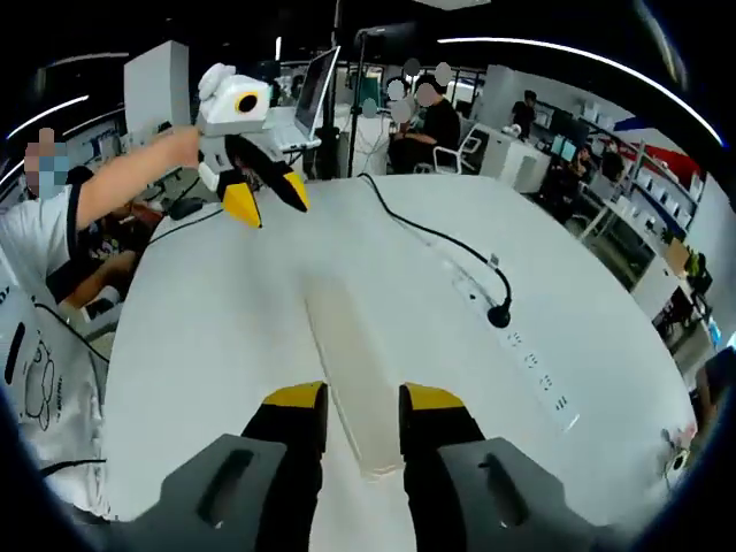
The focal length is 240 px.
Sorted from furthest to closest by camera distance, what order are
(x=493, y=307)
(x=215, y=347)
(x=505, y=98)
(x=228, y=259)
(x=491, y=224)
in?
(x=505, y=98)
(x=491, y=224)
(x=228, y=259)
(x=493, y=307)
(x=215, y=347)

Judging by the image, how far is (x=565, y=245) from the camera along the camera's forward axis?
0.522m

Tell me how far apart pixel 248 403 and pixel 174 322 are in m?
0.177

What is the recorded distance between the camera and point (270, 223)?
0.462 metres

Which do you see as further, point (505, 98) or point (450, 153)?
point (505, 98)

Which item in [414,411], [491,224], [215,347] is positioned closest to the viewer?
[414,411]

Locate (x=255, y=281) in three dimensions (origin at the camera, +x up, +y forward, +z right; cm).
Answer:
(-0.9, 34.4, -16.5)

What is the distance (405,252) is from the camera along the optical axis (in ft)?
1.383

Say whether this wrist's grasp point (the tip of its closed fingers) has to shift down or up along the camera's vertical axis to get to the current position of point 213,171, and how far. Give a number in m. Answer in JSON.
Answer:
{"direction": "up", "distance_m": 0.153}

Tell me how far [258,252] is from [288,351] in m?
0.204

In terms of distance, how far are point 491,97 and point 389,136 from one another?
3689mm

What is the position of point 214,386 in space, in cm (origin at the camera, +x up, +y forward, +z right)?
(-12.8, 21.8, -17.1)

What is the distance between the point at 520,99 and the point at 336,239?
5011 millimetres

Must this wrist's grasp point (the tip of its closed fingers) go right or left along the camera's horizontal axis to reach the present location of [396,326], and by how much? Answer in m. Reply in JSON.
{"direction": "right", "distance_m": 0.030}

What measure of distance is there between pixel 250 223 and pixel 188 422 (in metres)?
0.229

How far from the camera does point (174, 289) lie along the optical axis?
314 millimetres

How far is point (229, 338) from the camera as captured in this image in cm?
26.8

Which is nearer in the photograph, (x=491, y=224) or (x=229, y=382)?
(x=229, y=382)

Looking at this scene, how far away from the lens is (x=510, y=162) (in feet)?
8.092

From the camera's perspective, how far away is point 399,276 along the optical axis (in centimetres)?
37.5

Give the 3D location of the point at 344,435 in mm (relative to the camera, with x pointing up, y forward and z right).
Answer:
(-158, 202, -20)

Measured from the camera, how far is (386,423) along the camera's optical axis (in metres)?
0.213

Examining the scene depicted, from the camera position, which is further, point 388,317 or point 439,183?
point 439,183

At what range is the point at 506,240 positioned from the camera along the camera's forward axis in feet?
1.607

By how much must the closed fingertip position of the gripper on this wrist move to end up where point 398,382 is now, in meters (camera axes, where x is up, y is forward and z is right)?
(-0.064, 0.122, 0.027)

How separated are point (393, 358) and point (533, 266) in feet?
1.242

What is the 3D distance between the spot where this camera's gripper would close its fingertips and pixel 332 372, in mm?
144
